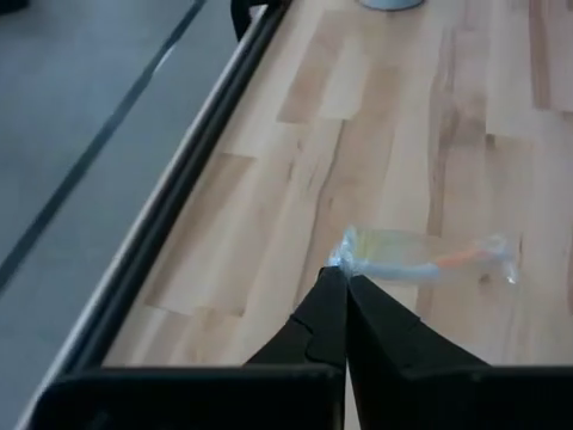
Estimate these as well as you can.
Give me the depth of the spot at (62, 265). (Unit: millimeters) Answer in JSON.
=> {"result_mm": 1425}
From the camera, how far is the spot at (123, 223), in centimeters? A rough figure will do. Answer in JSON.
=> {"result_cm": 148}
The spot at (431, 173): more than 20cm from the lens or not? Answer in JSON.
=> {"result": true}
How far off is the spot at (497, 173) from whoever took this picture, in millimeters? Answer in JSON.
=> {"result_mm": 346}
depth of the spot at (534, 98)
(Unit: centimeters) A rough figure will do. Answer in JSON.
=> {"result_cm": 39}
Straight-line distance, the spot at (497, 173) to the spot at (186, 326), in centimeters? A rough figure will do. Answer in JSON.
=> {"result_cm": 30}
